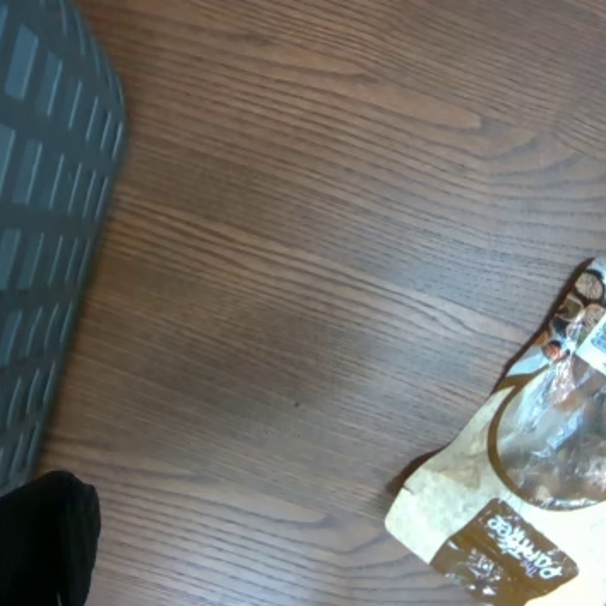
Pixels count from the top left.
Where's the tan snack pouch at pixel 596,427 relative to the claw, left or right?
right
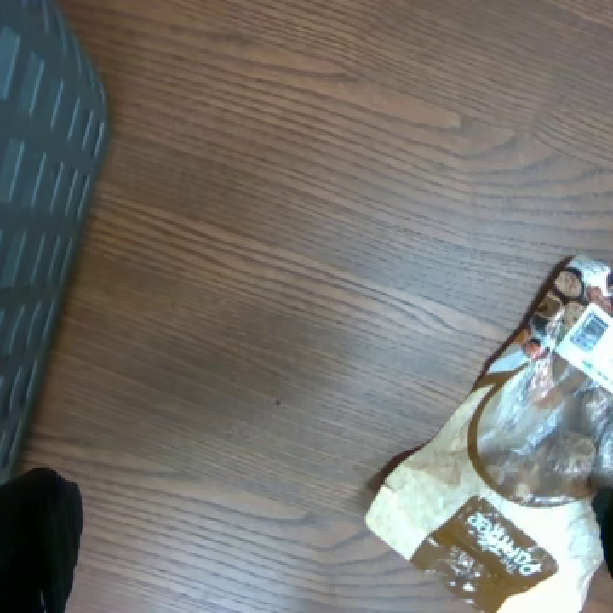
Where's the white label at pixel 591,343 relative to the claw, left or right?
right
